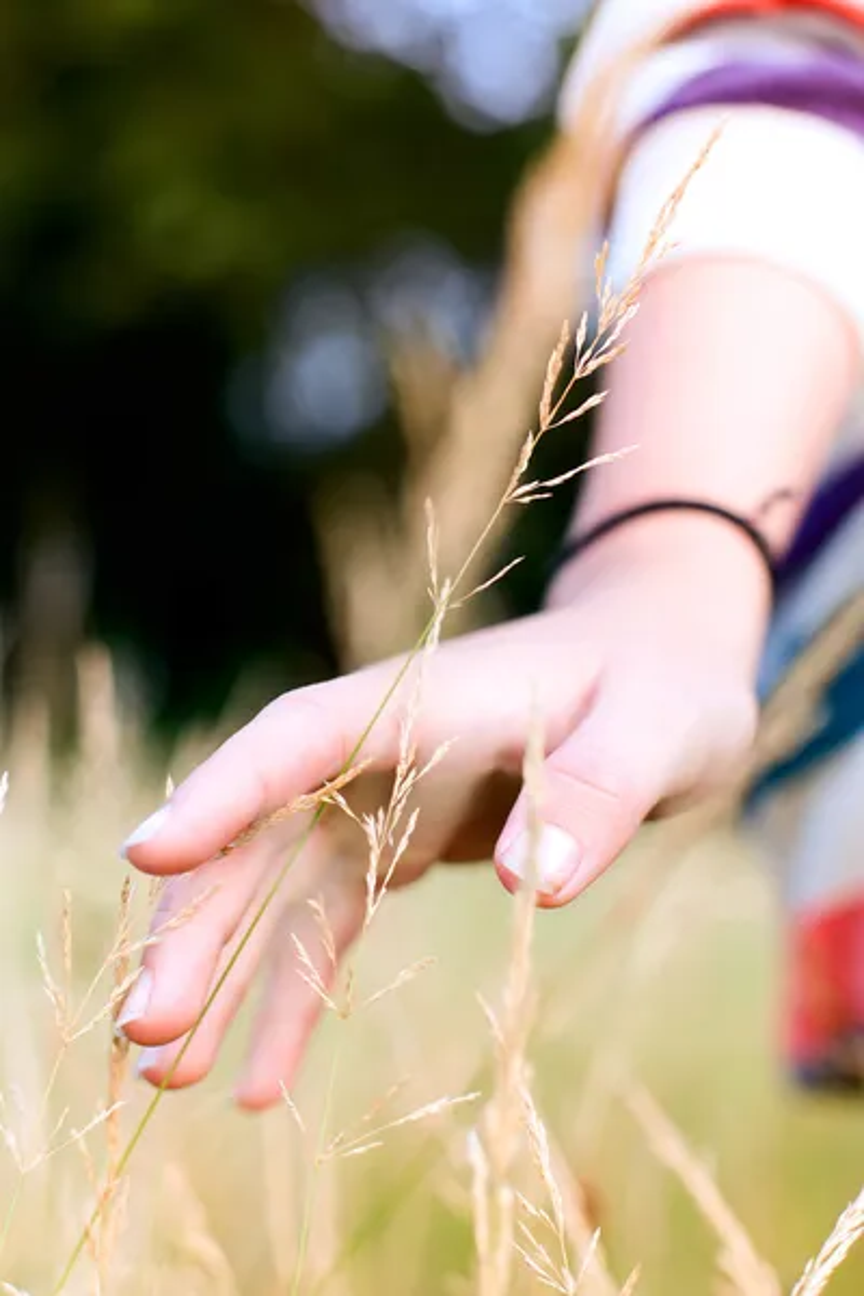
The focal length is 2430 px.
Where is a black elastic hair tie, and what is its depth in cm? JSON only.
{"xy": [655, 508], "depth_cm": 64.4}
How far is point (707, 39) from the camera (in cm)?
73.5
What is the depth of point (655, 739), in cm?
55.7
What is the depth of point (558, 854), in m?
0.517
